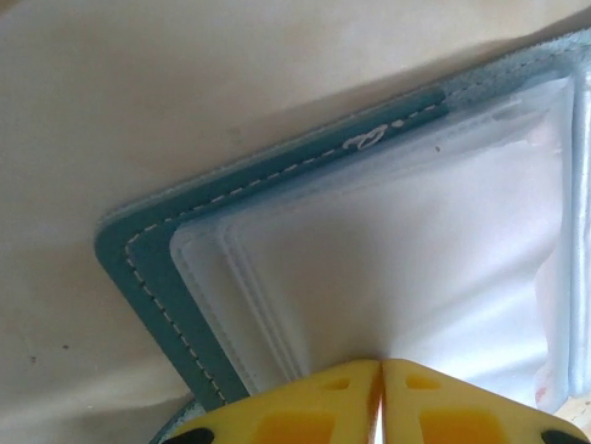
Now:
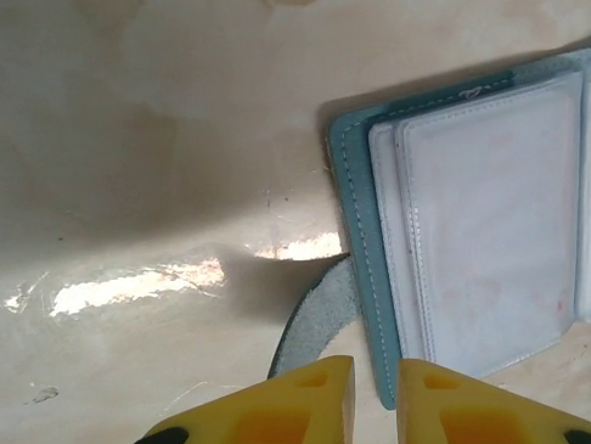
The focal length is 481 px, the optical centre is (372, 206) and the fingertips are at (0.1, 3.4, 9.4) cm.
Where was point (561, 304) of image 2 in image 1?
[544, 390]
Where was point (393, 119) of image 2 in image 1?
[218, 211]
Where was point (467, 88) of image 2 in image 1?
[360, 131]
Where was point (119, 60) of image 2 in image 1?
out of view
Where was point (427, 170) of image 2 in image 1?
[288, 275]
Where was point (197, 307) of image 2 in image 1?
out of view
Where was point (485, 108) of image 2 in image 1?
[394, 167]
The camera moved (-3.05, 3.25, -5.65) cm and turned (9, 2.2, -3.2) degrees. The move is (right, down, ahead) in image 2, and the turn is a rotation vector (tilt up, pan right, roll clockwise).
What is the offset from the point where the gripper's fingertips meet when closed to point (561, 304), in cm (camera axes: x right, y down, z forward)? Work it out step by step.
Match in image 1: (544, 390)
Lens distortion: small
With the camera's turn undone = (544, 390) rotated by (-9, -2.2, 3.2) degrees = (523, 490)
Parallax in y = 490 - 304 = 186 px
Pixels from centre = 490 - 206 = 284 px
Depth = (focal length * move down - pixels from centre * move ahead) / parallax = (481 * 3.25 - 284 * (-5.65)) / 186 = (1563.25 - (-1604.6)) / 186 = 3167.85 / 186 = 17.0 cm
Right of the camera = (x - centre x) * depth / focal length = (561 - 372) * 17.0 / 481 = 6.7 cm
Down from the camera = (y - centre y) * depth / focal length = (304 - 206) * 17.0 / 481 = 3.5 cm
From the fingertips = (right, down, depth) - fingertips = (6.7, 3.5, 17.0) - (0.1, 3.4, 9.4) = (6.6, 0.1, 7.6) cm
Between the fingers? no
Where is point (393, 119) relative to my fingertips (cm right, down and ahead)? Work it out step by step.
Match in image 1: (218, 211)
Lens distortion: small
With the camera's turn undone = (218, 211) rotated by (-9, -2.2, 3.2) degrees = (193, 278)
Parallax in x = 193 - 393 = -200 px
Pixels from centre = 193 - 372 = -179 px
Depth = (focal length * move right - pixels from centre * move ahead) / parallax = (481 * (-3.05) - (-179) * (-5.65)) / (-200) = (-1467.05 - 1011.35) / (-200) = -2478.4 / (-200) = 12.4 cm
Right of the camera = (x - centre x) * depth / focal length = (393 - 372) * 12.4 / 481 = 0.5 cm
Down from the camera = (y - centre y) * depth / focal length = (119 - 206) * 12.4 / 481 = -2.2 cm
From the fingertips = (right, down, depth) - fingertips = (0.5, -2.2, 12.4) - (0.1, 3.4, 9.4) = (0.4, -5.6, 3.0) cm
Between the fingers? no
